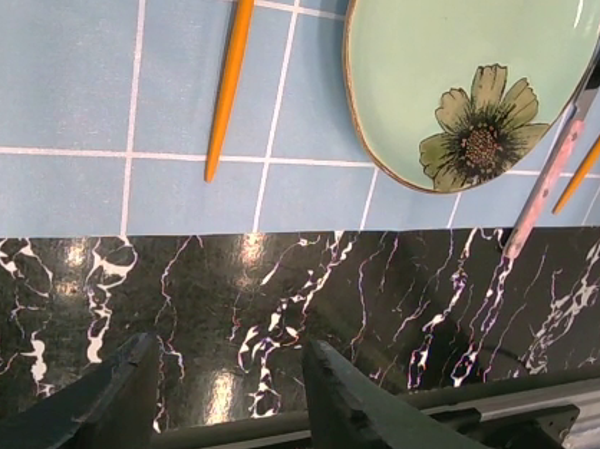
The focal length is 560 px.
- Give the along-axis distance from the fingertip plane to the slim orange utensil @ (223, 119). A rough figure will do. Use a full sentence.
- The axial distance from the jaws to the slim orange utensil @ (223, 119) is 7 in.
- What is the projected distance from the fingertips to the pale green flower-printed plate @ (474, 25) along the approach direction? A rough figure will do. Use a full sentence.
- In the gripper's forward direction, the gap from the tips to the pale green flower-printed plate measures 10 in.
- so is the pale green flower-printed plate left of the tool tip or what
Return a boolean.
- false
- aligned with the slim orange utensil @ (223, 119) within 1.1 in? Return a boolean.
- false
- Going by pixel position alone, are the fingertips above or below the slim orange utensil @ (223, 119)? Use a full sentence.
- The fingertips appear below the slim orange utensil @ (223, 119) in the shot.
